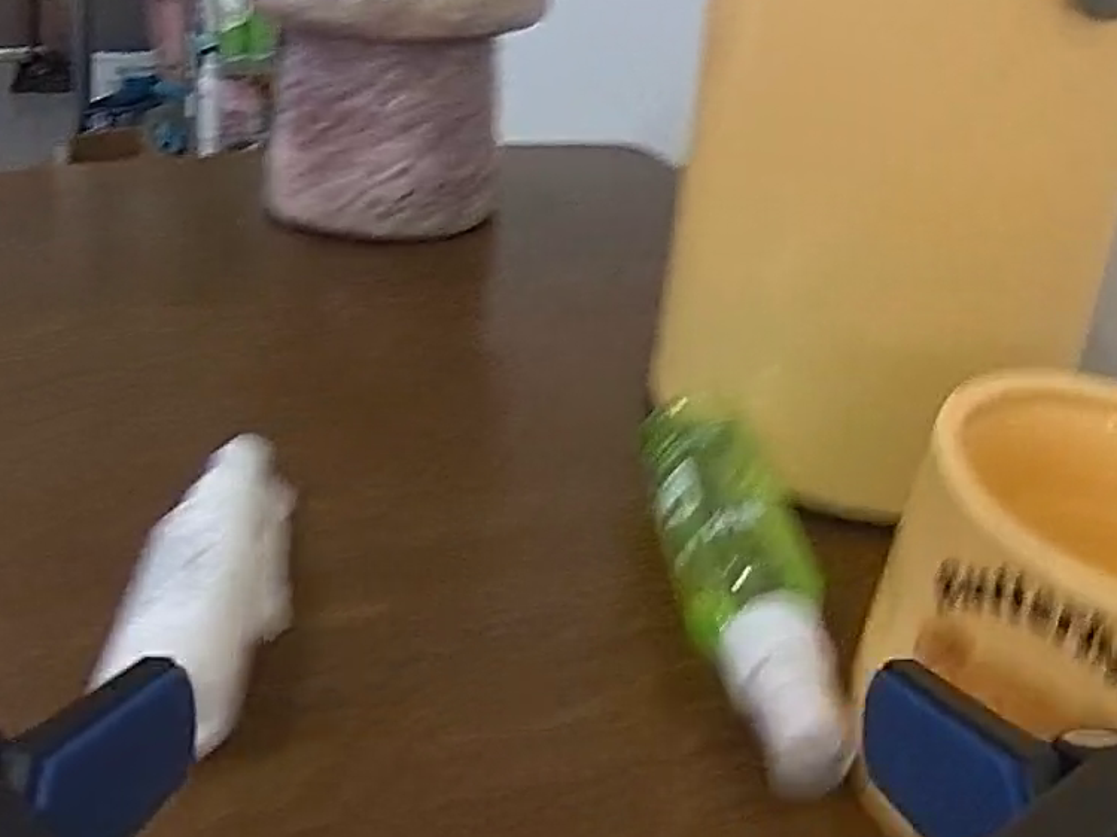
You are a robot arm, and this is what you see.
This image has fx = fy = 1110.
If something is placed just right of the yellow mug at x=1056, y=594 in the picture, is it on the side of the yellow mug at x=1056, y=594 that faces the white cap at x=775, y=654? no
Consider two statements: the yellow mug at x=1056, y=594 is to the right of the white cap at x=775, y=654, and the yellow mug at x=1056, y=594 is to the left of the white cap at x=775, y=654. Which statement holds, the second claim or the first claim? the first claim
